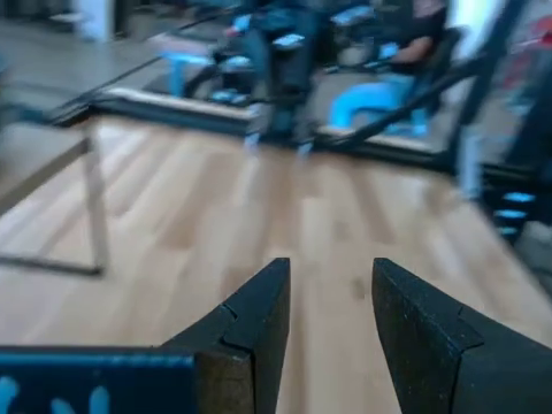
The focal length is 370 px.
- the spot at pixel <236, 242> to the spot at pixel <261, 60> depth separation: 7.7 cm
- the spot at pixel <113, 262> to the spot at pixel <274, 375> depth separation: 32.1 cm
- the spot at pixel <490, 77> range from camera: 65.1 cm
